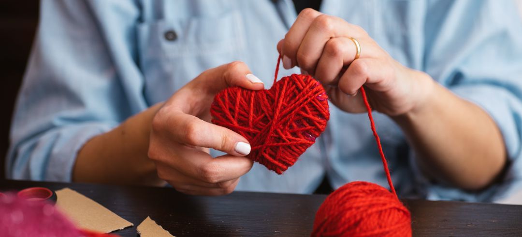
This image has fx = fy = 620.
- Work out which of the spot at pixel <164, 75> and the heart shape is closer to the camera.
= heart shape
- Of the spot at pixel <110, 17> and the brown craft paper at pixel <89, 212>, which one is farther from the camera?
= spot at pixel <110, 17>
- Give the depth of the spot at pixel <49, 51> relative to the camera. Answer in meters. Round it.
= 0.60
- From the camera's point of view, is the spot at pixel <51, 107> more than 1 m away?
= nope
